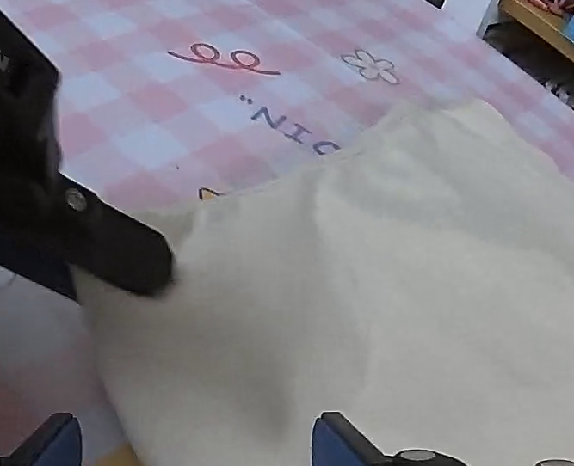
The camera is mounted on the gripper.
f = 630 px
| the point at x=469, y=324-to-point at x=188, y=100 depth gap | 5.5 centimeters |
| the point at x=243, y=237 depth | 26.4 centimeters |
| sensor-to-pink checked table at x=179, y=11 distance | 39.4 centimeters |
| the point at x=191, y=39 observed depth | 37.3 centimeters |
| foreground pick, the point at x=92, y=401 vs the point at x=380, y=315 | the point at x=92, y=401 |
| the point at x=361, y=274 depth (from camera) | 27.4 centimeters |
